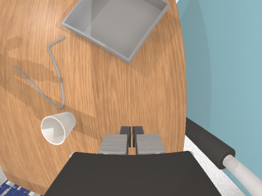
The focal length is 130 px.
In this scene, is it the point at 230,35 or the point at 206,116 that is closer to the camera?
the point at 230,35

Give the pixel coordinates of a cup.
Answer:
[56,128]

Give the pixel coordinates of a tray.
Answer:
(117,20)

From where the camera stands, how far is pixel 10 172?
1.135 ft

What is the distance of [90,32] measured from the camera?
27.8cm

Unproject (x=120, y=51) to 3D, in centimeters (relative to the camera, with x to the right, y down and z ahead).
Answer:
(-2.4, -11.1, 28.7)

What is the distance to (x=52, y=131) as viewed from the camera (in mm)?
259

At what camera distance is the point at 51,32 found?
27.6 cm

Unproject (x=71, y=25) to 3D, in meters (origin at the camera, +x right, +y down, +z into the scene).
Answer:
(-0.156, -0.191, 0.266)

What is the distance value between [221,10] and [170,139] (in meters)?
0.665

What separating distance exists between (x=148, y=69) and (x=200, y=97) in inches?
26.18

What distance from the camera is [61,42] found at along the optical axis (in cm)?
28.2

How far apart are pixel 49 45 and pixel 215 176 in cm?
233.9

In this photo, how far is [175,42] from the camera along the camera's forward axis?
0.288m

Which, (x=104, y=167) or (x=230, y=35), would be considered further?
(x=230, y=35)

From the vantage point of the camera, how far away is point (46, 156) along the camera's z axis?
12.87 inches

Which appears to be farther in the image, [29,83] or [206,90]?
[206,90]

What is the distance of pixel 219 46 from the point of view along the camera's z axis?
513mm

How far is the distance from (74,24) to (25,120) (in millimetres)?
335
